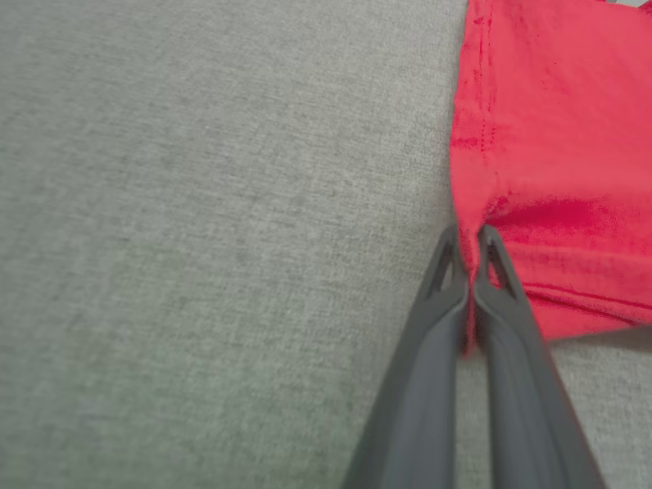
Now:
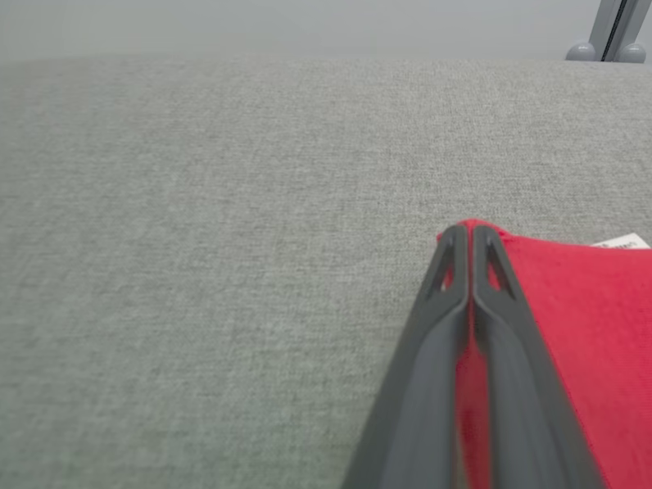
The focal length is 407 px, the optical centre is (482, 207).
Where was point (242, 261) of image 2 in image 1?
out of view
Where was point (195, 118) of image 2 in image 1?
out of view
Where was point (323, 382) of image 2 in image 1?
[368, 0]
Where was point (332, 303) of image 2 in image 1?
out of view
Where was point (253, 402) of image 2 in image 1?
out of view
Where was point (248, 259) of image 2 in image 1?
out of view
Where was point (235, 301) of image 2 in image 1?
out of view
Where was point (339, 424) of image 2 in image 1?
[374, 11]
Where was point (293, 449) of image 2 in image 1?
[352, 10]
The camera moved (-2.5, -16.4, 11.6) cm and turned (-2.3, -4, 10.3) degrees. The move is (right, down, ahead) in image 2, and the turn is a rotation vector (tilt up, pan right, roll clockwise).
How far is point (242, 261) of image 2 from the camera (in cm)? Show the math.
In image 1: out of view, so can't triangulate
Depth: about 13.8 cm
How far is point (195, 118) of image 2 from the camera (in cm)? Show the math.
In image 1: out of view, so can't triangulate
Depth: about 19.3 cm
